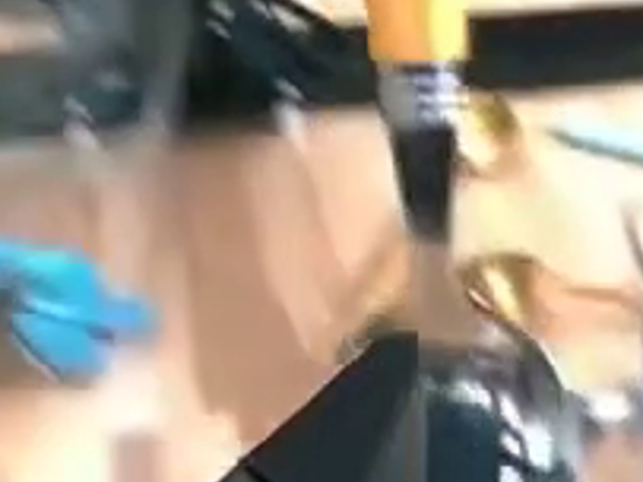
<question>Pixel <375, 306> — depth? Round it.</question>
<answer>The z-distance from the camera to pixel <375, 306> is 45 centimetres.</answer>
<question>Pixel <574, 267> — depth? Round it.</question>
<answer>The z-distance from the camera to pixel <574, 267> is 46 centimetres.</answer>
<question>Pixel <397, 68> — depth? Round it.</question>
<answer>The z-distance from the camera to pixel <397, 68> is 14 centimetres.</answer>
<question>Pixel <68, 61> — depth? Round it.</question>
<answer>The z-distance from the camera to pixel <68, 61> is 60 centimetres.</answer>
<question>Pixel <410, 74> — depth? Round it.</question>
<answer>The z-distance from the camera to pixel <410, 74> is 14 centimetres.</answer>
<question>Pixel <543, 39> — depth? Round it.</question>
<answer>The z-distance from the camera to pixel <543, 39> is 63 centimetres.</answer>
